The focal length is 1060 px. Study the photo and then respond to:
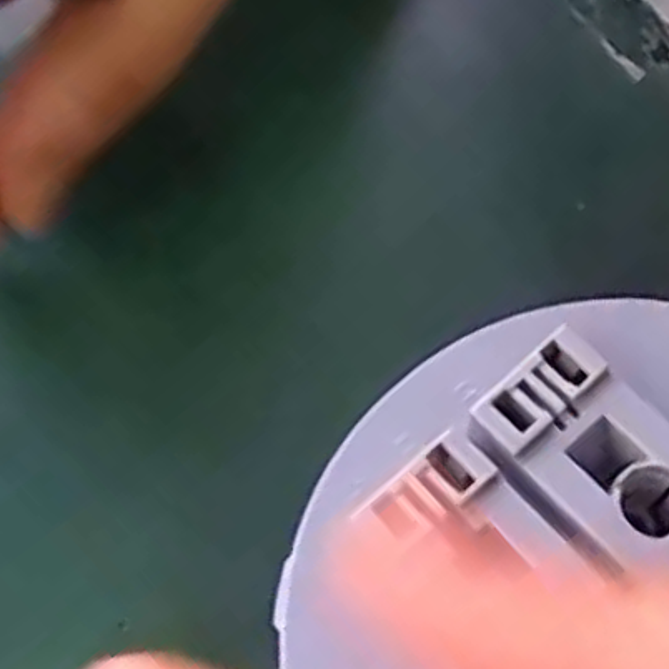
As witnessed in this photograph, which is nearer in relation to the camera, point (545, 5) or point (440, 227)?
point (440, 227)

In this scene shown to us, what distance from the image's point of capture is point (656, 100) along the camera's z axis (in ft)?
0.673

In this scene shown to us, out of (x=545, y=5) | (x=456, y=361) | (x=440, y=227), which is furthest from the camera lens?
(x=545, y=5)

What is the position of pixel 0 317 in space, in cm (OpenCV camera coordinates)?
(-6.0, -0.3, 19.1)

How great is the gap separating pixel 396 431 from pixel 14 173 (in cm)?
7.4

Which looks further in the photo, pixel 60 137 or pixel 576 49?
pixel 576 49

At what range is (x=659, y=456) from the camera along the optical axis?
0.153m

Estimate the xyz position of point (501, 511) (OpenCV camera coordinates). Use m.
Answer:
(0.024, 0.025, 0.149)

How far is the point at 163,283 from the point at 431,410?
59mm

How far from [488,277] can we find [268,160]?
0.050 meters

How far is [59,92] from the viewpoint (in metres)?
0.171

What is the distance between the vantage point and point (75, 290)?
0.194 metres

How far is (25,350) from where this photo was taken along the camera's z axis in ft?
0.618

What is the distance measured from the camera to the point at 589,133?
20.3 centimetres

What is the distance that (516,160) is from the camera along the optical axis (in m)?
0.202

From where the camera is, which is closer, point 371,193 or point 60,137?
point 60,137

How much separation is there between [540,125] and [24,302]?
0.103m

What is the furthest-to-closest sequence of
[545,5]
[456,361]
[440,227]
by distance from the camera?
1. [545,5]
2. [440,227]
3. [456,361]

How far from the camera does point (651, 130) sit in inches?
7.99

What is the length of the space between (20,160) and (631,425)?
0.105m

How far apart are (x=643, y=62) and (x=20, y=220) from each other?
0.405ft

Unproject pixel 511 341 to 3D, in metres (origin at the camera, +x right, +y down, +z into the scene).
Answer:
(0.029, 0.001, 0.170)

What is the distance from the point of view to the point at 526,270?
0.190 meters
